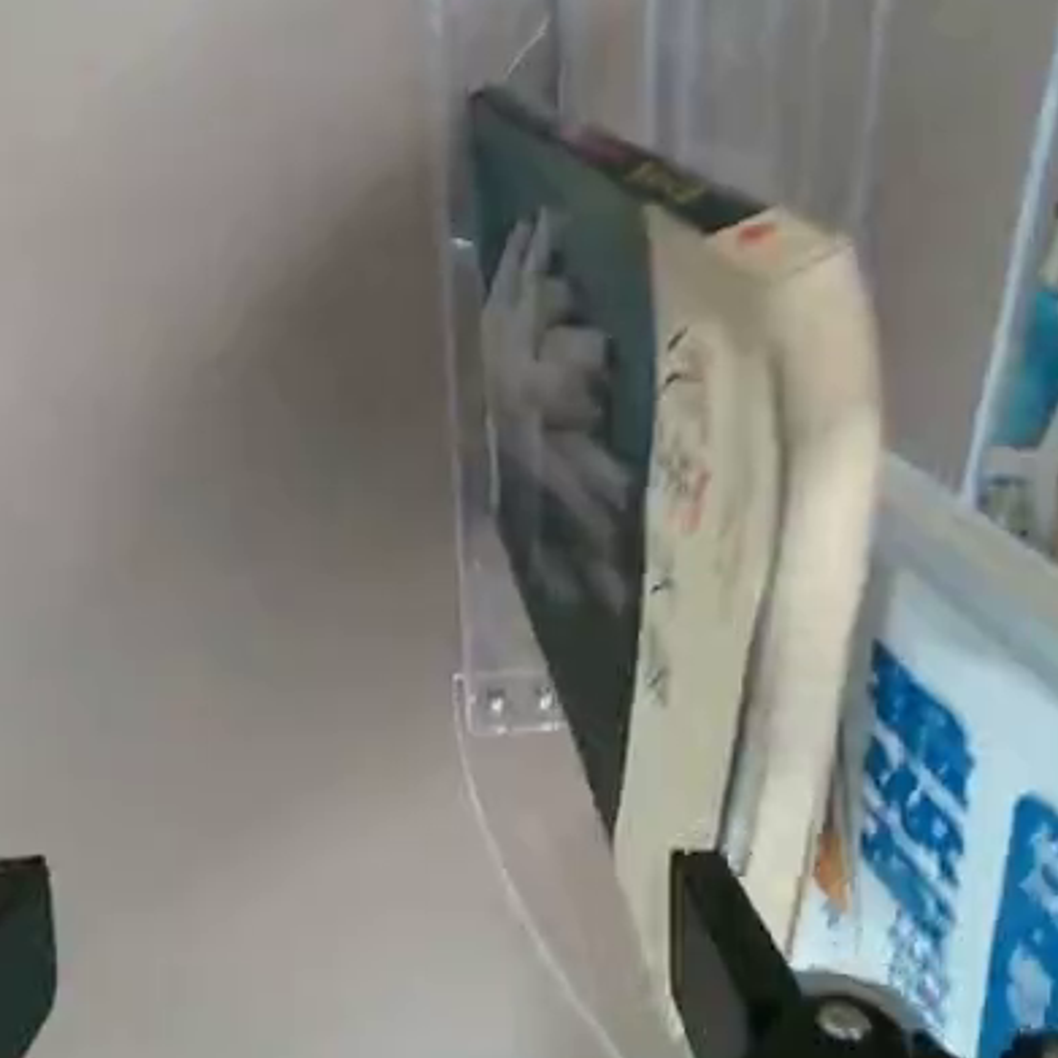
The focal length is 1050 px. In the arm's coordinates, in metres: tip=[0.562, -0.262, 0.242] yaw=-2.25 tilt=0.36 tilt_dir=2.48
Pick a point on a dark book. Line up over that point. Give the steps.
Dark book: at (566, 447)
Where the gripper would land: (401, 338)
Offset right in the image: about 0.044 m
Offset up in the image: about 0.006 m, after correcting for the viewing angle (in raw pixels, the point is below the landing spot)
Image right, in the arm's axes = (cos(yaw), sin(yaw)) = (cos(-2.25), sin(-2.25)) = (-0.628, -0.778)
Image up, in the arm's axes = (-sin(yaw), cos(yaw)) = (0.778, -0.628)
Move = offset right * image right + offset up * image up = 0.044 * (-0.628, -0.778) + 0.006 * (0.778, -0.628) = (-0.023, -0.038) m
Goal = tip + move = (0.562, -0.262) + (-0.023, -0.038) = (0.539, -0.300) m
Length of the move = sqrt((-0.023)^2 + (-0.038)^2) = 0.044 m
Lined up before moving (within 0.02 m)? 0.044 >= 0.02, so no
